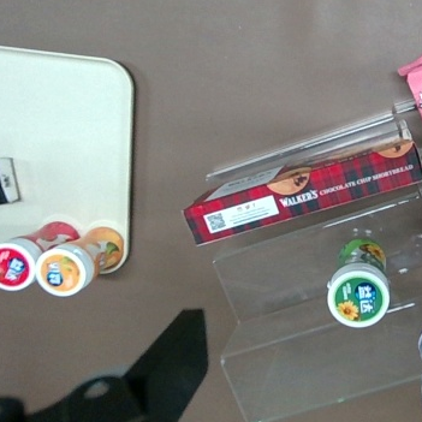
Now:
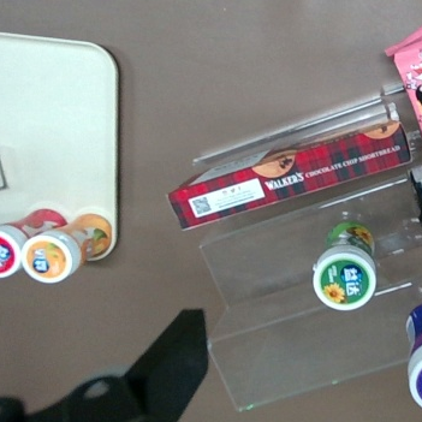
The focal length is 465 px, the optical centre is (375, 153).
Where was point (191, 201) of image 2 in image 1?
[206, 217]
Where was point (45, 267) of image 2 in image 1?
[58, 280]
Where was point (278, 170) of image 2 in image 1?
[292, 187]
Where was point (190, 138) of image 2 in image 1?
[203, 154]
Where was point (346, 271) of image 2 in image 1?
[361, 288]
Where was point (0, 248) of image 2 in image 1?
[15, 261]
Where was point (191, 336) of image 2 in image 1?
on the gripper
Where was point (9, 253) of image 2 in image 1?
[23, 266]
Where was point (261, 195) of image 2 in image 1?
[275, 212]
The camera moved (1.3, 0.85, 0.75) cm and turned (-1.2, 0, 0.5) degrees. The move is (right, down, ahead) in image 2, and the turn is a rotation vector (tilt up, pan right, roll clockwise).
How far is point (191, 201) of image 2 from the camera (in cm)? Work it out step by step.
In image 1: (206, 217)
Lens distortion: small
Without the rotation = (206, 217) rotated by (1.2, 0, -0.5) degrees = (207, 209)
Parallax in x = 207 - 191 = 16 px
Pixels from centre = 207 - 375 = -168 px
Depth = (focal length * move right - pixels from centre * move ahead) / parallax = (465 * 1.3 - (-168) * 0.75) / 16 = (604.5 - (-126)) / 16 = 730.5 / 16 = 45.7 cm
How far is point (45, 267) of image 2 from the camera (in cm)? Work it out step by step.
In image 1: (58, 280)
Lens distortion: too large to triangulate
Depth: about 49.5 cm
